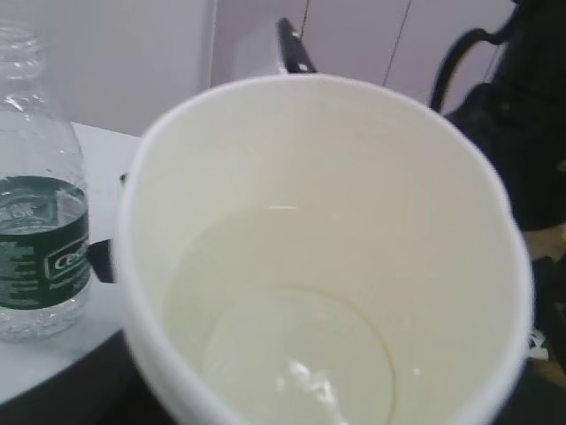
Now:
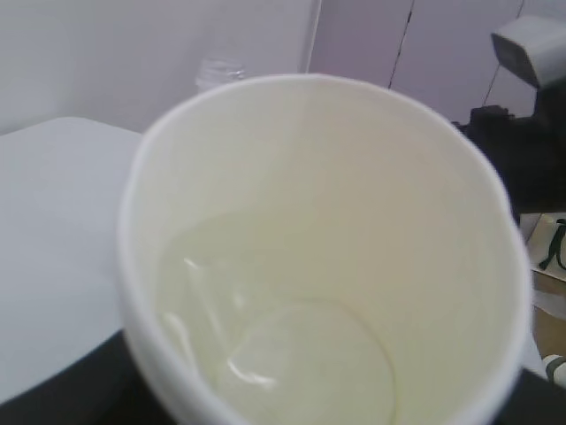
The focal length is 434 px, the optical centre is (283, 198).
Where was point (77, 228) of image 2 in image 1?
out of view
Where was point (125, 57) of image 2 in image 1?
out of view
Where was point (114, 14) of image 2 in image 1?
out of view
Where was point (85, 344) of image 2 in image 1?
out of view
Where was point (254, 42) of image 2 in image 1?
out of view
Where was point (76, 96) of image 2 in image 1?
out of view
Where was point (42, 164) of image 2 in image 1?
out of view
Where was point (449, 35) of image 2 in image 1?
out of view
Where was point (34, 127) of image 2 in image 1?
out of view
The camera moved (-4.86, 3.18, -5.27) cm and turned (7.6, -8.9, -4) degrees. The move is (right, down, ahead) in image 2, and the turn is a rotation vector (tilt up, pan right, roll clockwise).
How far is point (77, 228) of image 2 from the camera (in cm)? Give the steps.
Same point in image 1: out of view, so can't triangulate
Depth by eye ~ 36.6 cm
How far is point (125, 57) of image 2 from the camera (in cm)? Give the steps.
Same point in image 1: out of view, so can't triangulate
Depth by eye ~ 66.1 cm
